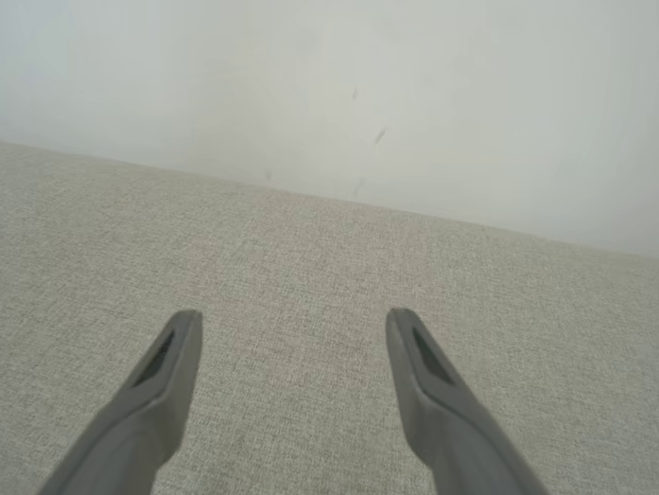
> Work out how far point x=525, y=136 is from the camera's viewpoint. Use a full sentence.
The depth of point x=525, y=136 is 17.7 inches.
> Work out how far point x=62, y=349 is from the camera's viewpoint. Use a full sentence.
The depth of point x=62, y=349 is 7.7 inches.
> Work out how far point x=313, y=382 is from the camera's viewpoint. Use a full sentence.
The depth of point x=313, y=382 is 7.8 inches.
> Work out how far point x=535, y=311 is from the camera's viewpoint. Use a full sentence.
The depth of point x=535, y=311 is 10.2 inches.
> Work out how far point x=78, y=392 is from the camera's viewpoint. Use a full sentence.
The depth of point x=78, y=392 is 7.1 inches.
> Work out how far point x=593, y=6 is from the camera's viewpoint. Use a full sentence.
The depth of point x=593, y=6 is 15.0 inches.
